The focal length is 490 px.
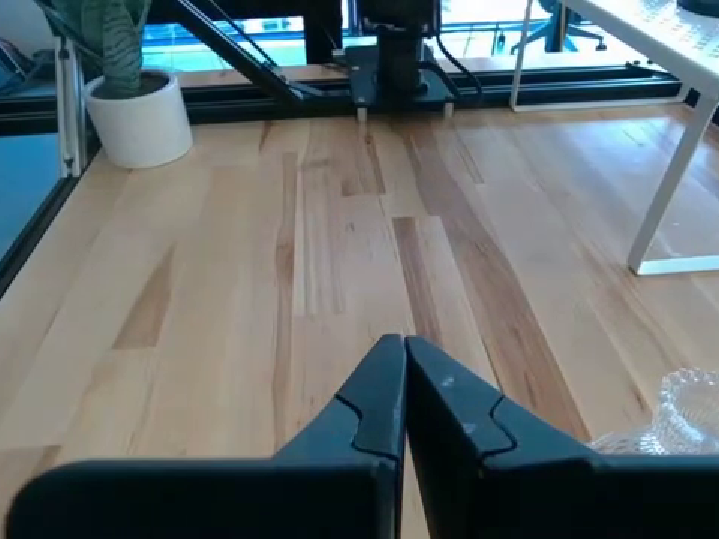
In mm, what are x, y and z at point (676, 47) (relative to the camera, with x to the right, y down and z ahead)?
(209, -147, 314)

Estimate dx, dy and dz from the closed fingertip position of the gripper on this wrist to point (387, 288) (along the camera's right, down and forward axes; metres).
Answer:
(0.010, -0.004, 0.264)

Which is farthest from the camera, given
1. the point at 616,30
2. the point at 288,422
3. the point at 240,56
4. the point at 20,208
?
the point at 240,56

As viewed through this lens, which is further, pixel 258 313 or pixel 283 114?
pixel 283 114

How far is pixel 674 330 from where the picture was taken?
33.4 centimetres

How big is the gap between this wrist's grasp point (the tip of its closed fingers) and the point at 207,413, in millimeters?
225

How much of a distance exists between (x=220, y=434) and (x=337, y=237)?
7.73 inches

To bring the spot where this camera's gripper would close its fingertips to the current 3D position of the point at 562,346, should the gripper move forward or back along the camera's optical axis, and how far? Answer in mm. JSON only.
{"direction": "forward", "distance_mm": 217}

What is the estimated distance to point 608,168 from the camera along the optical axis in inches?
19.48

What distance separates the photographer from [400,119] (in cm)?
59.1

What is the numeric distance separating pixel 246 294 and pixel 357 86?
1.157ft

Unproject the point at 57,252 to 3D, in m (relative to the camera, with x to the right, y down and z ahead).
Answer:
(-0.259, -0.015, 0.417)

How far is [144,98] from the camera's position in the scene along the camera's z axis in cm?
47.8

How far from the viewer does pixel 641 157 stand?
0.508 m

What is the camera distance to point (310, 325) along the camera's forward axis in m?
0.346

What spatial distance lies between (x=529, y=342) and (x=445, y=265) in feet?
0.305

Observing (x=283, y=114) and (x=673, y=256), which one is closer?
(x=673, y=256)

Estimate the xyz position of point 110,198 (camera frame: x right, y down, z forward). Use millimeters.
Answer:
(-245, -70, 477)

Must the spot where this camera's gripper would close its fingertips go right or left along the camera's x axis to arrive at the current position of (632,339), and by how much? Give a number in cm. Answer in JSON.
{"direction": "right", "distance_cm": 17.5}

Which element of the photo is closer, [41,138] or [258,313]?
[258,313]

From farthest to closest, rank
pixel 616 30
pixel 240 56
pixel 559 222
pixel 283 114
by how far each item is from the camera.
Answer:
pixel 283 114 > pixel 240 56 > pixel 559 222 > pixel 616 30

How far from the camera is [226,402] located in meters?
0.301

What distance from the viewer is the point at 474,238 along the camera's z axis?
41.6 cm

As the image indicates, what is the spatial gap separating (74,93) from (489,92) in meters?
0.474

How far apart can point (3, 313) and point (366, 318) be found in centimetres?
27.2

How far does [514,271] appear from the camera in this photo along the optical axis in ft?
1.258

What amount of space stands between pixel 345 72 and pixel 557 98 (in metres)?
0.289
